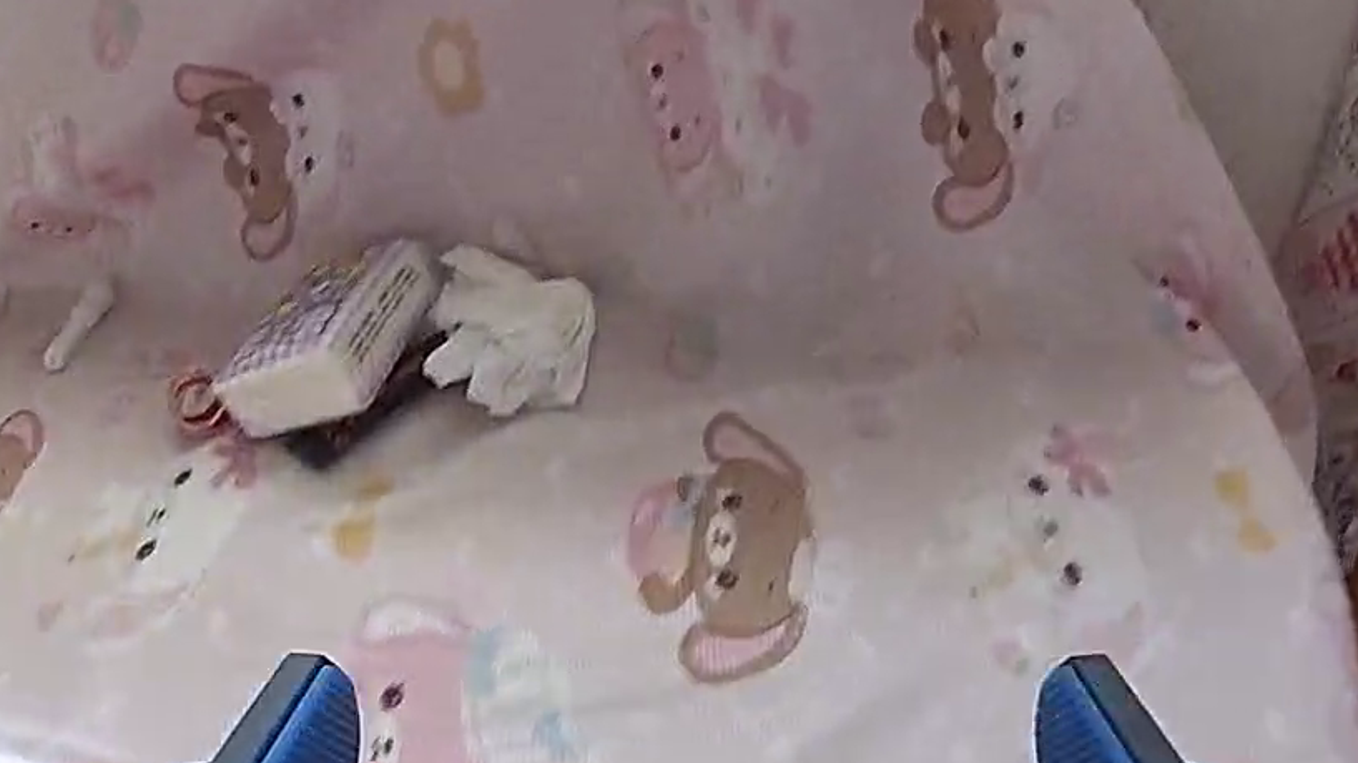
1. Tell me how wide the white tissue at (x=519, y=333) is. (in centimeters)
Around 5.3cm.
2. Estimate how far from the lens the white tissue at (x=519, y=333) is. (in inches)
Around 12.8in.
